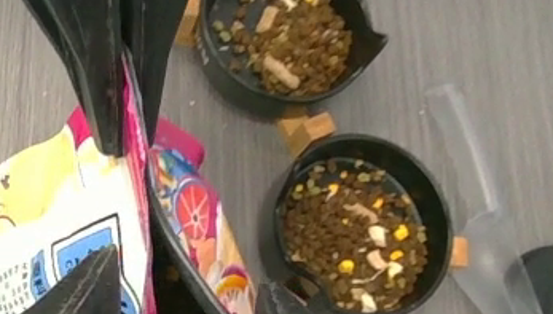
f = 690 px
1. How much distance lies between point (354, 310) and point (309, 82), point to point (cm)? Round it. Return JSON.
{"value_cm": 17}
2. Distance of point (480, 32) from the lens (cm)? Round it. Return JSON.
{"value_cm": 62}
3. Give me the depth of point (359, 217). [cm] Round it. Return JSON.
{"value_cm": 48}
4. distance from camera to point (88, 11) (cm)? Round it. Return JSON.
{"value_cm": 15}
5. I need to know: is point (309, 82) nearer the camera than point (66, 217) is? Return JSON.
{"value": false}
